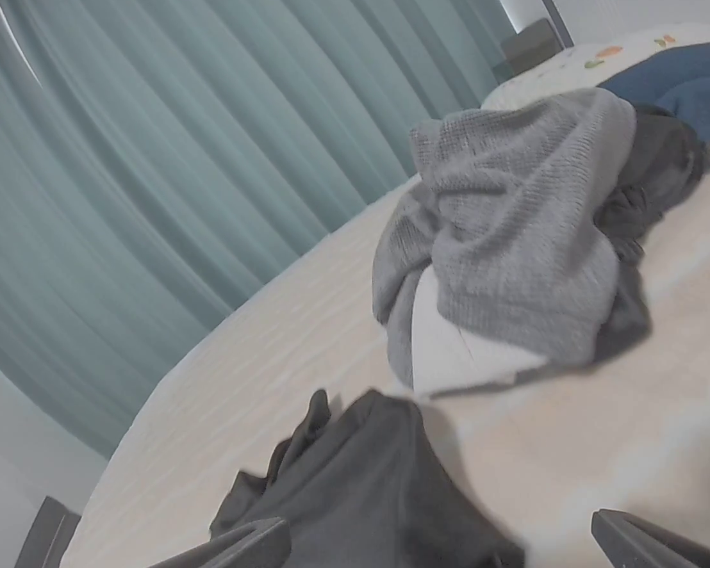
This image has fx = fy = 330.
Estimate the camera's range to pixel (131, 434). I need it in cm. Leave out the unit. 98.9
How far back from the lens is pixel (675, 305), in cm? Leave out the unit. 13.1
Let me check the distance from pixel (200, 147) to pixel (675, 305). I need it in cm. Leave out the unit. 150.9
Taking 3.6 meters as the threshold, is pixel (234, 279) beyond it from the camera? nope
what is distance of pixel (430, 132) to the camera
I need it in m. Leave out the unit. 0.238
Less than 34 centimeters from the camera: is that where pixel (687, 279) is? yep
